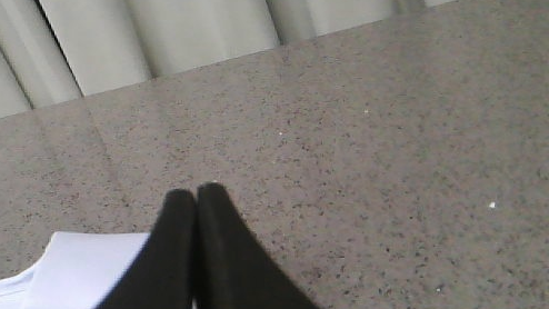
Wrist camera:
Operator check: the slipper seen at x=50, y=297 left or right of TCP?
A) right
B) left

B

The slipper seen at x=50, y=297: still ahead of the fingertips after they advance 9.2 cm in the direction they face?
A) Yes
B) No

A

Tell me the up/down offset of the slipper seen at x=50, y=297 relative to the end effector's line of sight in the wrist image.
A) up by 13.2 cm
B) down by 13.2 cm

B

